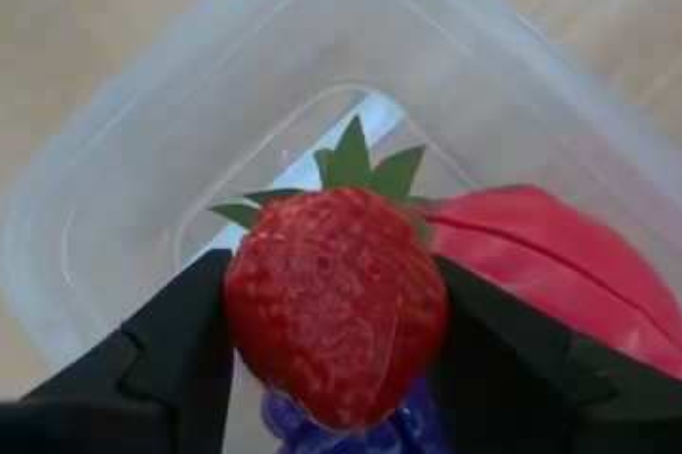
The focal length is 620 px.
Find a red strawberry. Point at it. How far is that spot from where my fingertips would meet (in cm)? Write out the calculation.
Where the fingertips would meet: pixel (335, 285), depth ≈ 11.0 cm
Red strawberry: pixel (335, 293), depth ≈ 7.8 cm
Ahead = object depth - fingertip depth = 7.8 - 11.0 = -3.2 cm
Right of the fingertips ≈ -0.3 cm
Down from the fingertips ≈ -0.4 cm
Total distance = √(ahead² + right² + down²) = √((-3.2)² + (-0.3)² + (-0.4)²) = 3.2 cm
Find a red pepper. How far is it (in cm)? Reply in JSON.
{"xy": [521, 238], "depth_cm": 12.6}
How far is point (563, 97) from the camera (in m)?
0.173
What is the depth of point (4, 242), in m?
0.191
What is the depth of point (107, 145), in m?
0.191
